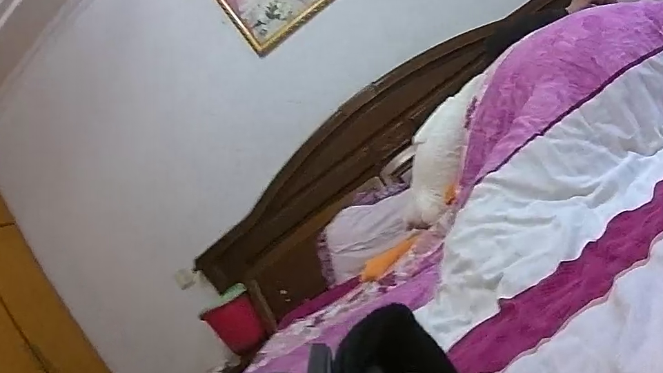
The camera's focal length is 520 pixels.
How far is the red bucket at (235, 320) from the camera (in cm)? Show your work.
Actual span: about 20.9 cm
Edge pixels: (219, 337), (255, 307)
Span in the image = sqrt((255 - 219)^2 + (337 - 307)^2) = 47 px
Distance from the camera = focal length * actual span / span in the image = 520 * 20.9 / 47 = 231.2 cm
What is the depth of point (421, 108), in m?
2.060
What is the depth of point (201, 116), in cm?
231.3
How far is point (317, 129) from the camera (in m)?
2.161
